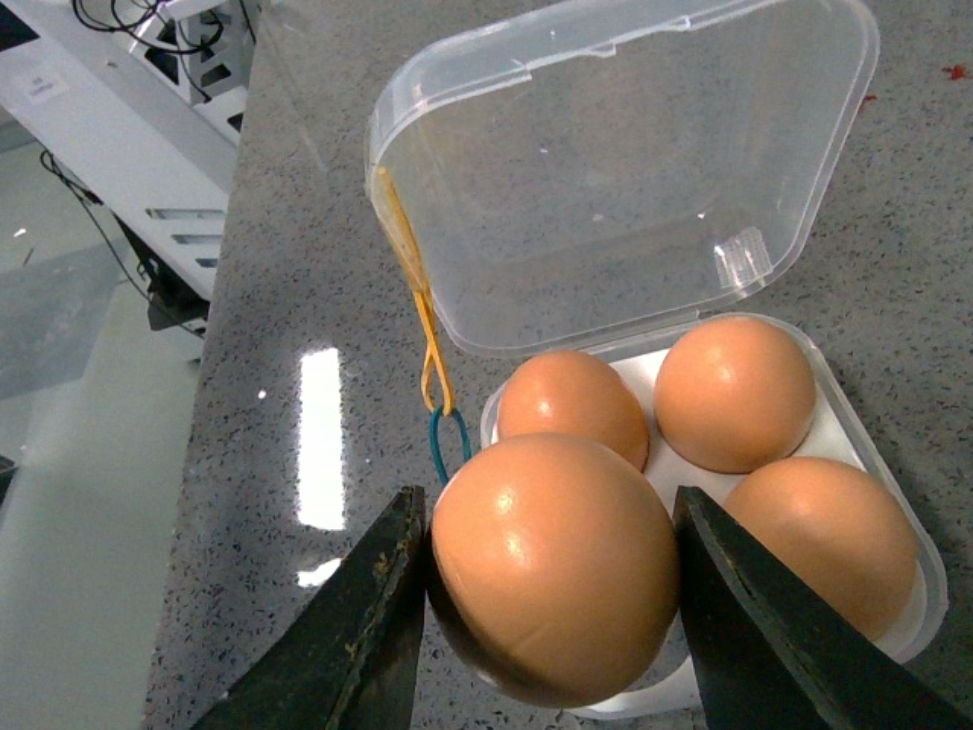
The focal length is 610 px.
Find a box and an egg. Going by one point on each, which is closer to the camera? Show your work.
Box: at (610, 168), depth ~ 15.5 cm
Egg: at (555, 586), depth ~ 8.0 cm
Depths: 8.0 < 15.5
Closer: egg
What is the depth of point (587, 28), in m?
0.107
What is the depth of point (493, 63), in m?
0.109
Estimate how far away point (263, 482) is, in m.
0.241
